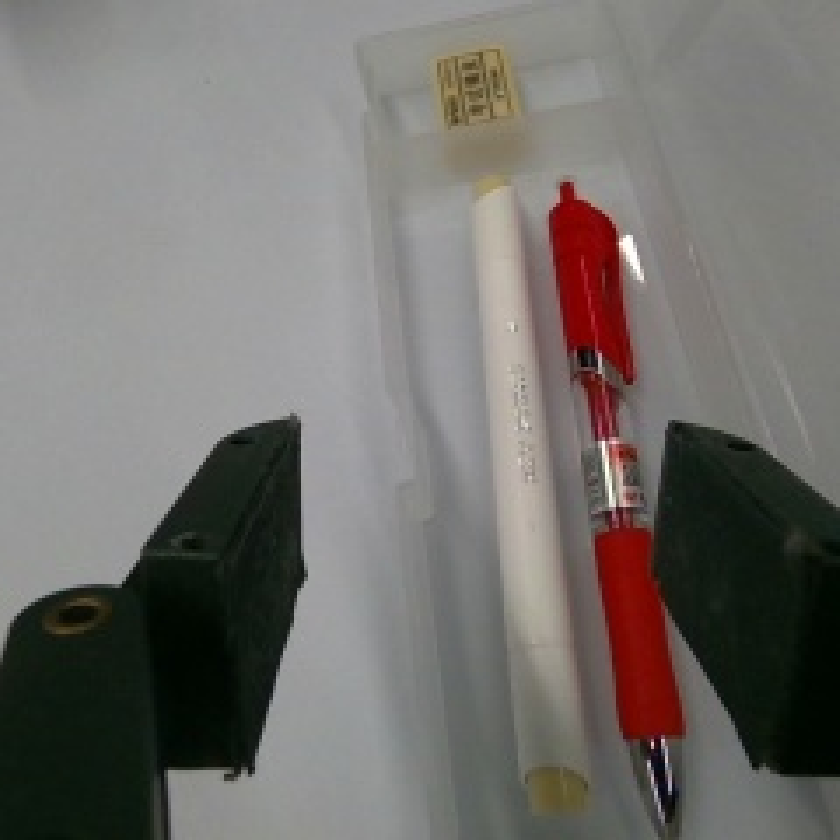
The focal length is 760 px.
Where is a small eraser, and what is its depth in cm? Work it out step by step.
Location: (470, 85)
Opposite edges: (440, 94), (512, 80)
Size in pixels = √((512 - 440)² + (94 - 80)²) = 73 px
Actual size ≈ 2.0 cm
Distance from the camera = focal length × actual size / size in pixels = 760 × 2.0 / 73 = 20.8 cm
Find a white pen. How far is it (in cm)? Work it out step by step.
Location: (523, 435)
Opposite edges: (494, 499), (554, 493)
Size in pixels = √((554 - 494)² + (499 - 493)²) = 60 px
Actual size ≈ 1.2 cm
Distance from the camera = focal length × actual size / size in pixels = 760 × 1.2 / 60 = 15.2 cm
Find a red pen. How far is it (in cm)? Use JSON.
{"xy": [600, 400], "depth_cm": 16.6}
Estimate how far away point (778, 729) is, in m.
0.073
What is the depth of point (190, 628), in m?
0.070
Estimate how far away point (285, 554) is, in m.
0.092
